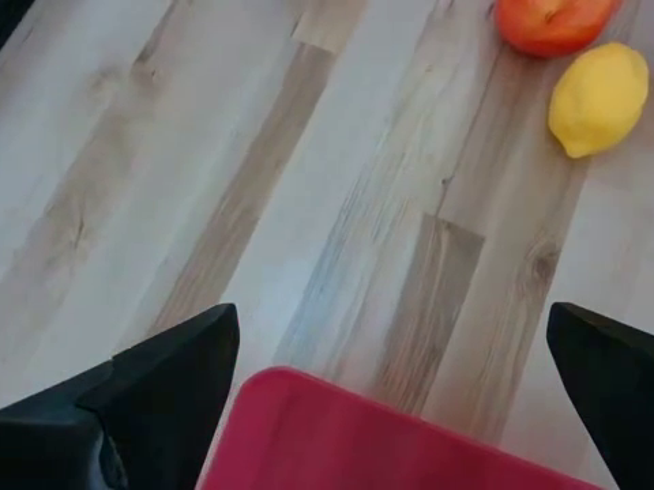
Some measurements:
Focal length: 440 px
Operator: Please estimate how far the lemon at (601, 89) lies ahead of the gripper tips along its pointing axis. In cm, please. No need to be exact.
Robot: about 16 centimetres
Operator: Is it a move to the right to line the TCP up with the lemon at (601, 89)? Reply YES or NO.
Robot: YES
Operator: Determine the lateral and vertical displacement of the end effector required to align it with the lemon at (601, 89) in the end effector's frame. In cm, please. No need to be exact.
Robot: right by 13 centimetres, then up by 6 centimetres
